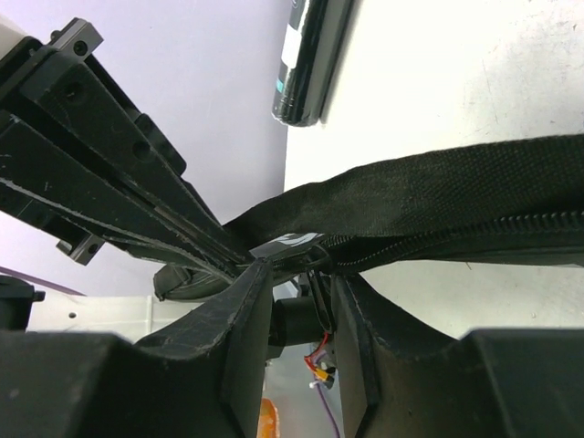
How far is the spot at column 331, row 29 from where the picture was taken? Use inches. roughly 17.6 in
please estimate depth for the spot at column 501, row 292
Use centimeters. roughly 25.5 cm
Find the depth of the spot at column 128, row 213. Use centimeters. roughly 16.7 cm
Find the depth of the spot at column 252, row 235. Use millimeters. roughly 187 mm
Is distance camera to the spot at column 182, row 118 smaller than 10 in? no
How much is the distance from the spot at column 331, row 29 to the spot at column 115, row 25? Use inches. roughly 13.3 in
